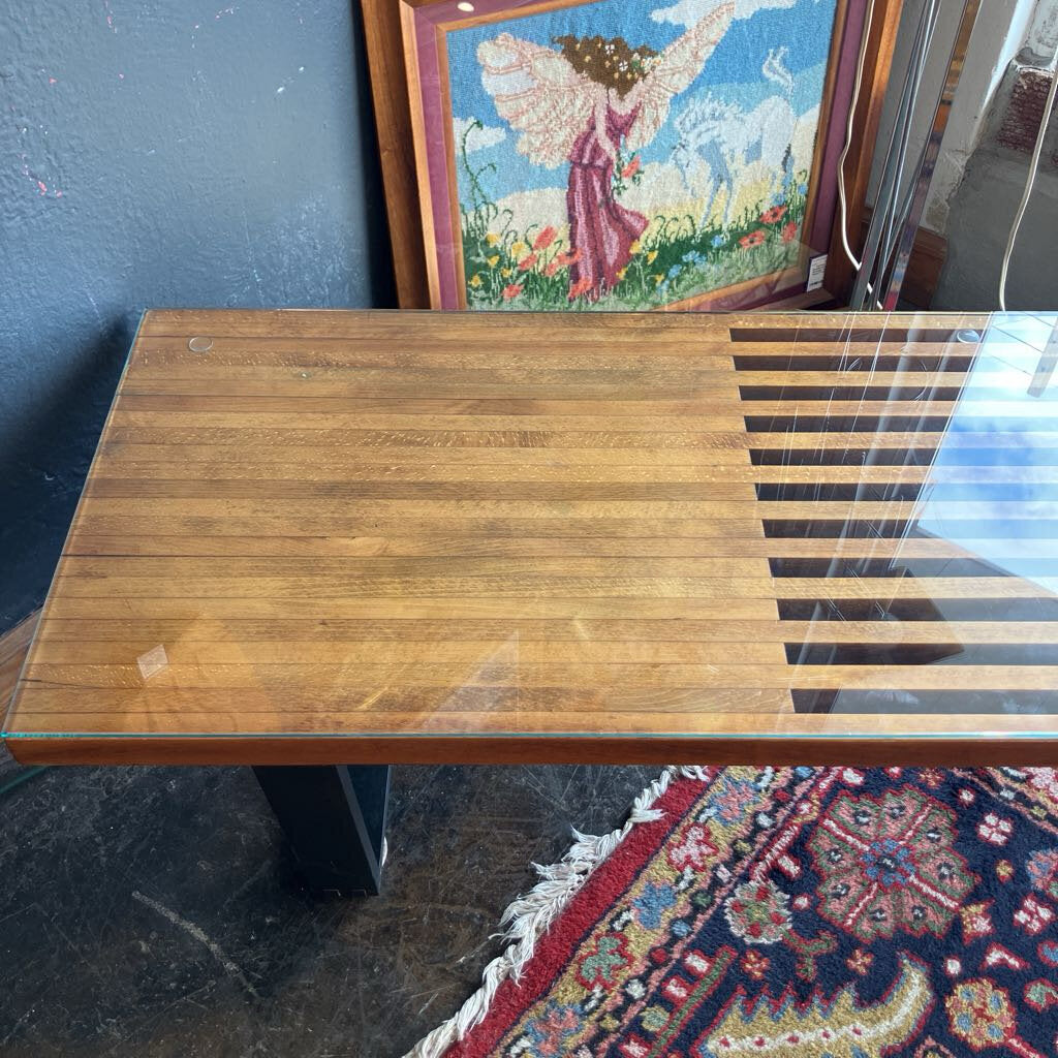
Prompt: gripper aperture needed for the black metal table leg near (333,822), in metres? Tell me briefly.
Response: To fit around the black metal table leg near (333,822), the fingers should spread 0.105 metres.

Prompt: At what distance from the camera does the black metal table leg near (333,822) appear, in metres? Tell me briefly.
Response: The black metal table leg near (333,822) has a depth from the camera of 1.418 metres.

